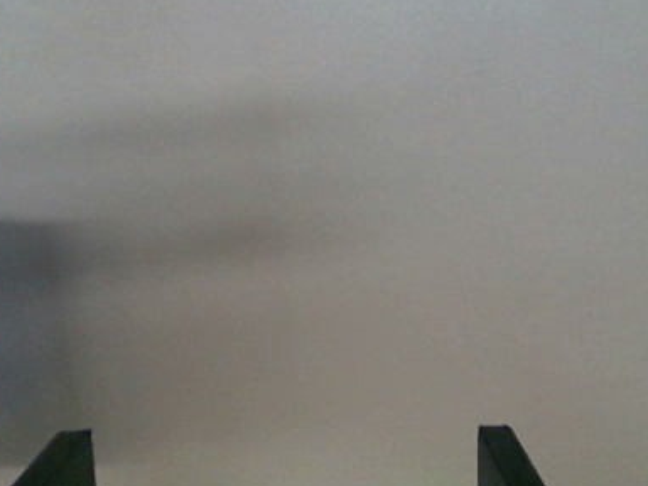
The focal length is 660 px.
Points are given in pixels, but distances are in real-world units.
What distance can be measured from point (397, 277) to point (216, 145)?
0.205 m

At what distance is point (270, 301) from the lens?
626 mm

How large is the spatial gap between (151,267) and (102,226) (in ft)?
0.191

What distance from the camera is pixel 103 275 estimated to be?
0.622 meters

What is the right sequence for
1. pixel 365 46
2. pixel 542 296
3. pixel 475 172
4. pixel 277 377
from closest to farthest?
pixel 365 46 < pixel 475 172 < pixel 542 296 < pixel 277 377

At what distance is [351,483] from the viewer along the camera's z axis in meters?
0.697

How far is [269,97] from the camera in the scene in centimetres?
55.8

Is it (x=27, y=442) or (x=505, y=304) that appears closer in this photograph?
(x=505, y=304)

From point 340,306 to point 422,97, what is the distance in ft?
0.691

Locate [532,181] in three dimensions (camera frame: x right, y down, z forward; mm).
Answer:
(186, -55, 577)

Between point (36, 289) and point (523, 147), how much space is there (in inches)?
18.60

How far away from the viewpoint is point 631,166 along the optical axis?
56.9 centimetres

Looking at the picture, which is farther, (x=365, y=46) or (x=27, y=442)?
(x=27, y=442)

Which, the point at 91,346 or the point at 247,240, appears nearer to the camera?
the point at 247,240

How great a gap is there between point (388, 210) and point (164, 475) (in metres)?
0.372

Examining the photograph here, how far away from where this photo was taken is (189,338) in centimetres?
64.3

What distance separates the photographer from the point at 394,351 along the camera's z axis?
0.642m

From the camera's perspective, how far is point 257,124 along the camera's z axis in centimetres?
56.7

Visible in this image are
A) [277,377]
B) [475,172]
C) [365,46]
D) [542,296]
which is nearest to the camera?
[365,46]

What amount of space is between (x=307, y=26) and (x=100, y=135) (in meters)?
0.207

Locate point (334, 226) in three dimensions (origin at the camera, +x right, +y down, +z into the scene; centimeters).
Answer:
(1.0, -1.5, 59.8)

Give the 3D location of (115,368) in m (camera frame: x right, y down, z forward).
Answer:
(-0.207, 0.124, 0.658)

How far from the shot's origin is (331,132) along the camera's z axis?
56.8 cm
